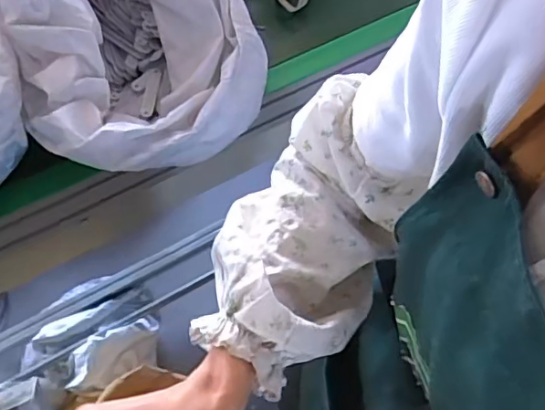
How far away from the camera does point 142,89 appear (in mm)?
779

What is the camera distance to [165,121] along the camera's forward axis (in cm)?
64.8

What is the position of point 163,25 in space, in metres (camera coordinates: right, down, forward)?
(-0.151, -0.249, 0.757)

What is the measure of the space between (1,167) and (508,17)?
2.036 feet

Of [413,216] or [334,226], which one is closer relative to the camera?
[413,216]

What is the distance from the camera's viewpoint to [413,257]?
0.30m

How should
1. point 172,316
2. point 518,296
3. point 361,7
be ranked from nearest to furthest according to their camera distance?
point 518,296 < point 361,7 < point 172,316

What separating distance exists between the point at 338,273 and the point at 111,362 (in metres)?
1.03

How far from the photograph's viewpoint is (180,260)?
144.0 centimetres

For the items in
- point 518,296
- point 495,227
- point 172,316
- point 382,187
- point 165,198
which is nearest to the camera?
point 518,296

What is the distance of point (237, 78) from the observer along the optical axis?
26.46 inches

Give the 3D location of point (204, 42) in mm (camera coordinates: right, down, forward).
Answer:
(-90, -213, 717)

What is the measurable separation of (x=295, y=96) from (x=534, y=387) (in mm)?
664

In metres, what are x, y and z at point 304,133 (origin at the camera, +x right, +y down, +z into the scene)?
(0.023, -0.052, 0.402)

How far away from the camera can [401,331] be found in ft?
1.16

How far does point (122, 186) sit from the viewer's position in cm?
76.8

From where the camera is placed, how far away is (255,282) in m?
0.34

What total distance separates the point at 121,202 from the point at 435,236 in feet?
2.05

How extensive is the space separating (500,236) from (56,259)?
0.84m

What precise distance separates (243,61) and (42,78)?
239 mm

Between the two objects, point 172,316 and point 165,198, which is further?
point 172,316

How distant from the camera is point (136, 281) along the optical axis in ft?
4.62

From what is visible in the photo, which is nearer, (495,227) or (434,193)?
(495,227)
